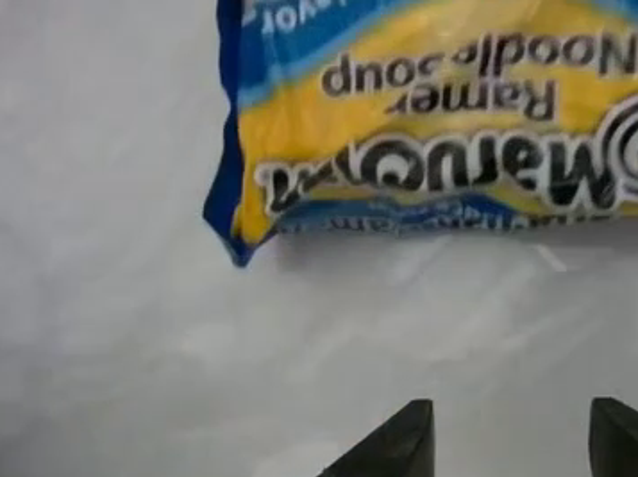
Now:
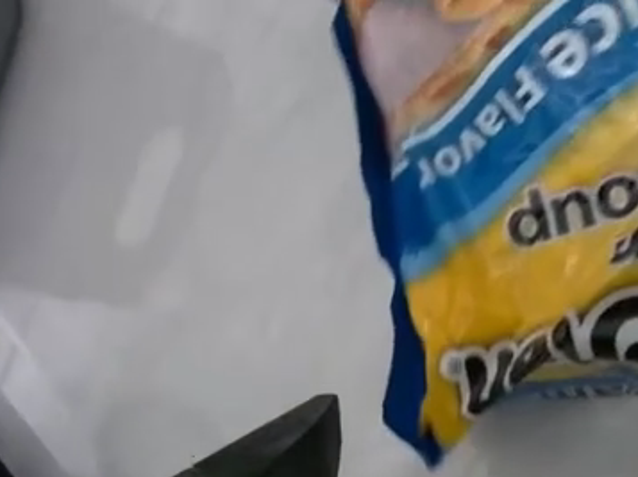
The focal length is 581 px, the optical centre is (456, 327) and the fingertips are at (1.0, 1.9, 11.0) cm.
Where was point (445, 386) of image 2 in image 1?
[256, 190]
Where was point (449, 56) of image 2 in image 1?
out of view
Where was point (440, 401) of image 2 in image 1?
[250, 203]
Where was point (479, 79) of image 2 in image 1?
out of view
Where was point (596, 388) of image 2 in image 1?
[371, 222]
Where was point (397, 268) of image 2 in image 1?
[234, 96]
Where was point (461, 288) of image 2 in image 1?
[280, 118]
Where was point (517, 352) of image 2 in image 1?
[312, 171]
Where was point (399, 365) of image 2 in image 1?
[223, 172]
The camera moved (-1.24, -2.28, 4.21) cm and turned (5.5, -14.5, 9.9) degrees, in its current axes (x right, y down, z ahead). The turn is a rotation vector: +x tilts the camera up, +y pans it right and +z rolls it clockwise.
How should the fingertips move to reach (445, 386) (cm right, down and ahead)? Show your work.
Same point in image 1: (256, 190)
Lens distortion: small
With the camera's turn undone = (256, 190) rotated by (-5.5, 14.5, -9.9) degrees = (397, 275)
Disparity in y = 275 - 386 = -111 px
Pixels from centre = 275 - 327 = -52 px
Depth = (focal length · move down - pixels from centre · move ahead) / disparity = (581 · (-2.28) - (-52) · 4.21) / (-111) = (-1324.68 - (-218.92)) / (-111) = -1105.76 / (-111) = 10.0 cm
Right of the camera = (x - centre x) · depth / focal length = (445 - 456) · 10.0 / 581 = -0.2 cm
Down from the camera = (y - centre y) · depth / focal length = (386 - 327) · 10.0 / 581 = 1.0 cm
Offset = (right, down, depth) - fingertips = (-0.2, 1.0, 10.0) - (1.0, 1.9, 11.0) = (-1.2, -0.9, -1.0) cm
Between the fingers? maybe
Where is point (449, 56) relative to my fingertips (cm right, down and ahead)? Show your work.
Same point in image 1: out of view, so can't triangulate
Depth ≈ 9.4 cm
Right of the camera = (x - centre x) · depth / focal length = (449 - 456) · 9.4 / 581 = -0.1 cm
Down from the camera = (y - centre y) · depth / focal length = (56 - 327) · 9.4 / 581 = -4.4 cm
Offset = (right, down, depth) - fingertips = (-0.1, -4.4, 9.4) - (1.0, 1.9, 11.0) = (-1.1, -6.3, -1.6) cm
Between the fingers? no
